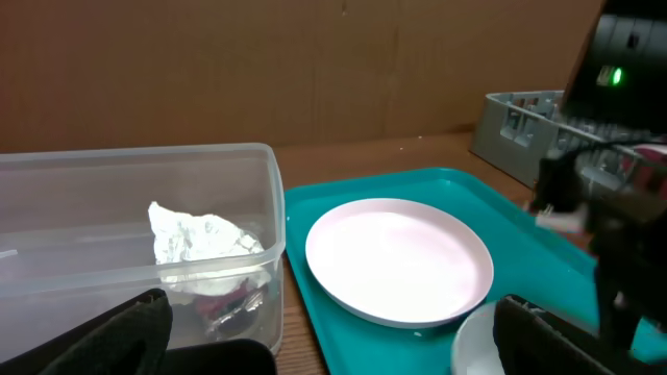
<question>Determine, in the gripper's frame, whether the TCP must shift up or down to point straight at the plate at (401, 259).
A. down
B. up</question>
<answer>A</answer>
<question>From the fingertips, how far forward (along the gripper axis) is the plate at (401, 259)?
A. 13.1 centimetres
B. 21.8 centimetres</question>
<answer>B</answer>
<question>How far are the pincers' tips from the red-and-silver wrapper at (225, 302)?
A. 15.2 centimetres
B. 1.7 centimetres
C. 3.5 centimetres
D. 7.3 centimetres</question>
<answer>A</answer>
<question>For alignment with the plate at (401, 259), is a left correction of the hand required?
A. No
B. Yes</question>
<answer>A</answer>
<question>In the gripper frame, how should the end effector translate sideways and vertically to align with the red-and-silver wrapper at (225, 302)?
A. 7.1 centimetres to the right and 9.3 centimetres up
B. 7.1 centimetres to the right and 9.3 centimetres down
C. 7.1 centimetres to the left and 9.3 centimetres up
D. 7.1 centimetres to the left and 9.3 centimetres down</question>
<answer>D</answer>
